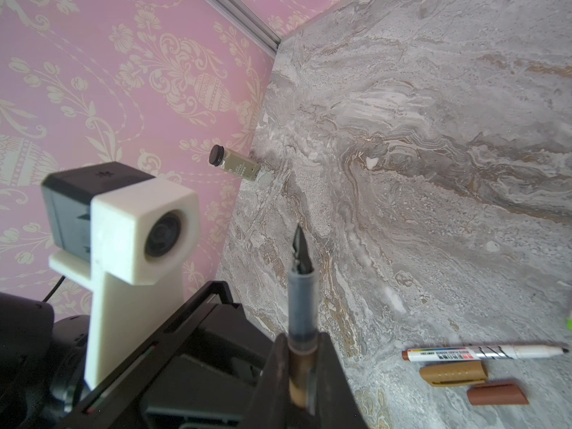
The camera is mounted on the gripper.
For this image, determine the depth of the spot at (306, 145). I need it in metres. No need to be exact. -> 0.47 metres from the camera.
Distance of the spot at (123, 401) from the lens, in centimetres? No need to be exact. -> The spot at (123, 401) sits about 10 centimetres away.
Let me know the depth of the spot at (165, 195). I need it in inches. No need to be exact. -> It's 4 inches away.
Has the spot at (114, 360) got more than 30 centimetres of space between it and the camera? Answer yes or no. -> No.
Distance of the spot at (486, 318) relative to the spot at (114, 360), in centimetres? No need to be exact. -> About 28 centimetres, straight-line.
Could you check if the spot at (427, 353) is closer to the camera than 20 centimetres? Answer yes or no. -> No.
